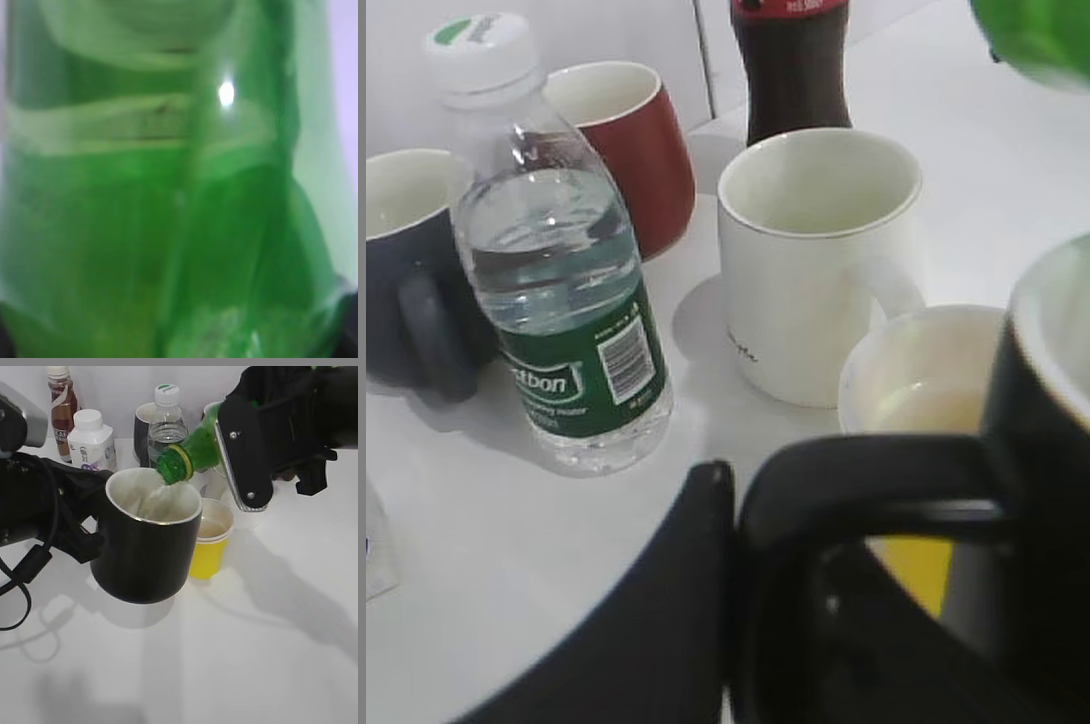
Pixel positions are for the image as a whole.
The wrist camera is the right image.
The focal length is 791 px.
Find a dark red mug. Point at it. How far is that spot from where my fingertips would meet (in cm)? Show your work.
Where the fingertips would meet: at (753, 544), depth ≈ 12.0 cm
Dark red mug: at (624, 144), depth ≈ 39.0 cm
Forward = object depth - fingertip depth = 39.0 - 12.0 = 27.0 cm
Right of the fingertips ≈ -5.7 cm
Down from the fingertips ≈ -11.7 cm
Straight-line distance = √(forward² + right² + down²) = √(27.0² + (-5.7)² + (-11.7)²) = 30.0 cm
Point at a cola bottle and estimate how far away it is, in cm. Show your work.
Position in the image: (792, 33)
Opposite edges: (739, 48), (844, 43)
Size in pixels = √((844 - 739)² + (48 - 43)²) = 105 px
True size ≈ 5.3 cm
Depth = focal length · true size / size in pixels = 791 · 5.3 / 105 = 39.9 cm
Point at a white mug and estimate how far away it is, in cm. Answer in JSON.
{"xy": [816, 258], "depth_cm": 28.7}
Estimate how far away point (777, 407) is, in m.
0.335
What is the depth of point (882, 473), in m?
0.084
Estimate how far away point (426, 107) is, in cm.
42.3
